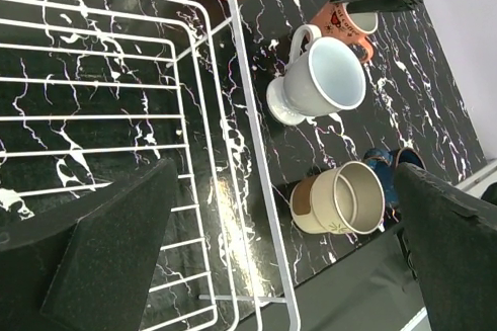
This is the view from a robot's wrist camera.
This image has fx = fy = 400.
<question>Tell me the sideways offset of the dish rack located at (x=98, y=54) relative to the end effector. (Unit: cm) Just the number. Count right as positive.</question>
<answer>-18.3</answer>
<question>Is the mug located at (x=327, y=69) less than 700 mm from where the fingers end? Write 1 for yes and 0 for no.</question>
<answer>1</answer>
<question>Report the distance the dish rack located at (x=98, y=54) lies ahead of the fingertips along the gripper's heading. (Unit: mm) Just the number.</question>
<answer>208</answer>
